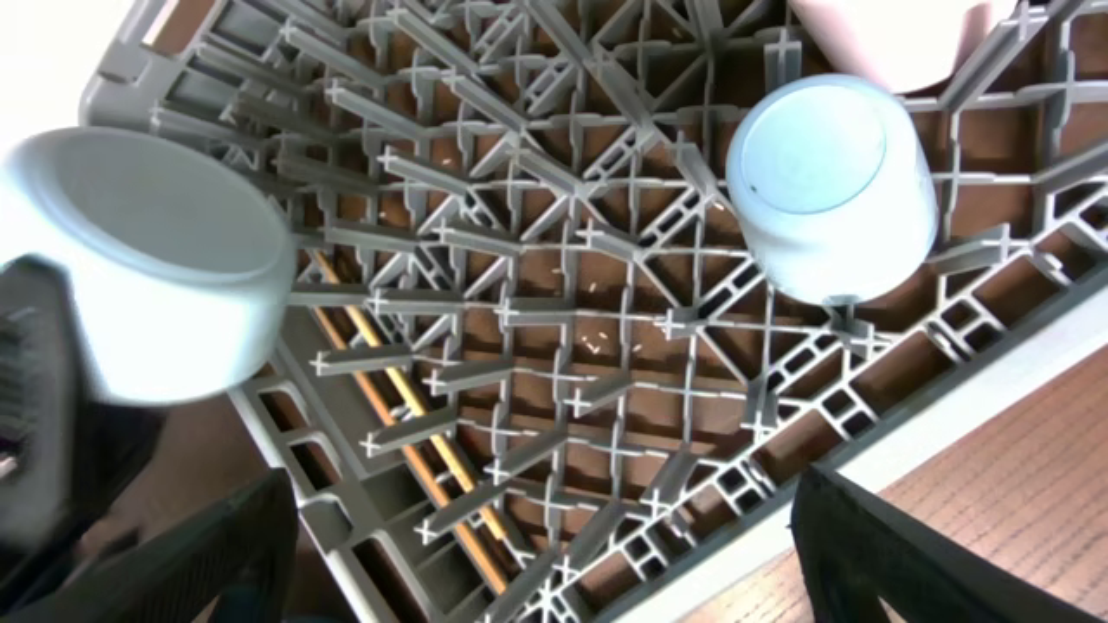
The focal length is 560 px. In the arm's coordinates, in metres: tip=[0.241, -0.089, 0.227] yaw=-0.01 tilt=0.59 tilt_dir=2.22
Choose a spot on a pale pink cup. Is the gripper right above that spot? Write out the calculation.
Pale pink cup: at (897, 42)
Going straight down, the gripper lands at: (709, 385)
Gap right in the picture ≈ 0.080 m
Gap up in the picture ≈ 0.144 m
Picture right, in the arm's axes = (cos(yaw), sin(yaw)) = (cos(-0.01), sin(-0.01)) = (1.000, -0.010)
Picture up, in the arm's axes = (-sin(yaw), cos(yaw)) = (0.010, 1.000)
Move = gap right * picture right + gap up * picture up = 0.080 * (1.000, -0.010) + 0.144 * (0.010, 1.000) = (0.081, 0.143) m
Target = tip + move = (0.241, -0.089) + (0.081, 0.143) = (0.322, 0.054) m
Length of the move = sqrt(0.081^2 + 0.143^2) = 0.164 m
Lined up (within 0.02 m)? 0.164 >= 0.02, so no
